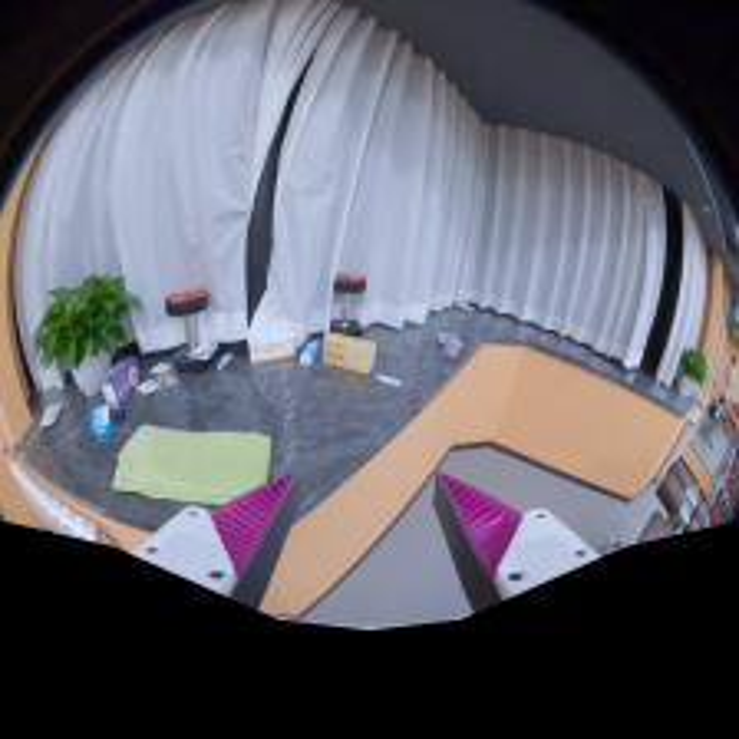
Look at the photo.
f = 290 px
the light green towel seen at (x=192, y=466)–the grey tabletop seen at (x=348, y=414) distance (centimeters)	43.5
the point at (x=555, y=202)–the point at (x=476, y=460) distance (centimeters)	198.2
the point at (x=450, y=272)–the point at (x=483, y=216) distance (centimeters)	61.1
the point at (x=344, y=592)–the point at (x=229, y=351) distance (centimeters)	113.6
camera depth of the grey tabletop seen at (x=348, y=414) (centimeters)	79.2
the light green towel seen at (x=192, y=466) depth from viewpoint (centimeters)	51.0
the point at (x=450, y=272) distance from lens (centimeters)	174.7
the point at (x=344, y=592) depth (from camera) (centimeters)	98.6
